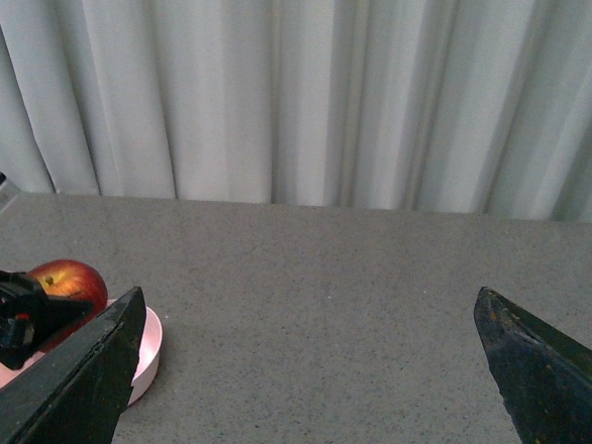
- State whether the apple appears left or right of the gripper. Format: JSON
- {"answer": "left"}
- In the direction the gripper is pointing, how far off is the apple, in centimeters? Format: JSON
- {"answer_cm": 20.6}
